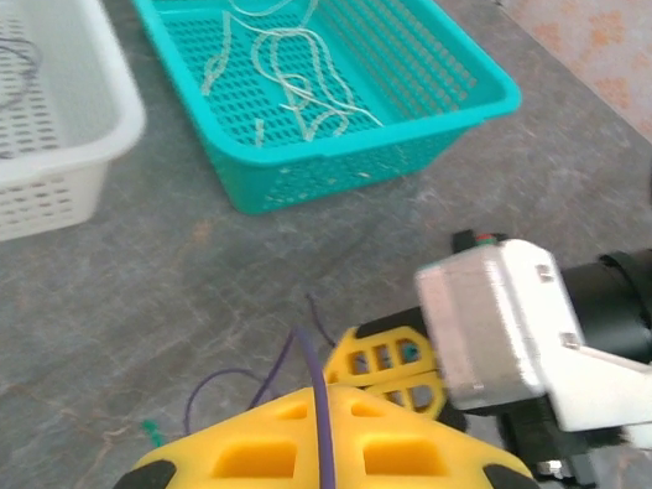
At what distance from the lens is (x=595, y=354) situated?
0.12 m

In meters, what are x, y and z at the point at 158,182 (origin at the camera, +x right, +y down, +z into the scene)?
(-0.132, -0.049, 0.382)

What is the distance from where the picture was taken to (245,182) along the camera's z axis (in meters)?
0.33

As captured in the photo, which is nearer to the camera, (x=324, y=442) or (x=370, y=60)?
(x=324, y=442)

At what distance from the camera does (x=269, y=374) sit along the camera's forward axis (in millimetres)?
317

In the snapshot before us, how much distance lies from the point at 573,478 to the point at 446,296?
0.09 meters

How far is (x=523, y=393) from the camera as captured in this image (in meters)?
0.12

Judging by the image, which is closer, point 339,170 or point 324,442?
point 324,442

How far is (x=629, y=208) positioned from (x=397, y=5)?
0.32 m

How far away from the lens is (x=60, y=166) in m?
0.24

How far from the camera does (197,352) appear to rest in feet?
1.03

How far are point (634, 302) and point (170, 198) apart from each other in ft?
1.02

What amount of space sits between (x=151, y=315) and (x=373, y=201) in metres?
0.21

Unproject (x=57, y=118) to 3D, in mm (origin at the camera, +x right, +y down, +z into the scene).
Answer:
(-217, -102, 385)

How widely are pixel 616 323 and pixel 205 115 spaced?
23.4 cm

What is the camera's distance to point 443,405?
0.19m

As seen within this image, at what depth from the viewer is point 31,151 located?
362 millimetres

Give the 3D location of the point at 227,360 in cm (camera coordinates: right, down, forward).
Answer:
(-6.4, 7.5, 31.5)

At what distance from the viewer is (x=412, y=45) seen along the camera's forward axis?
458 millimetres

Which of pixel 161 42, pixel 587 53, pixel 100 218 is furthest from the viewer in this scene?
pixel 587 53

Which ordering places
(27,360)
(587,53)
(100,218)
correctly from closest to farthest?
(27,360) < (100,218) < (587,53)

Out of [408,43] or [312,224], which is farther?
[408,43]

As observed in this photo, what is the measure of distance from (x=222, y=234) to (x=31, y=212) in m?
0.13
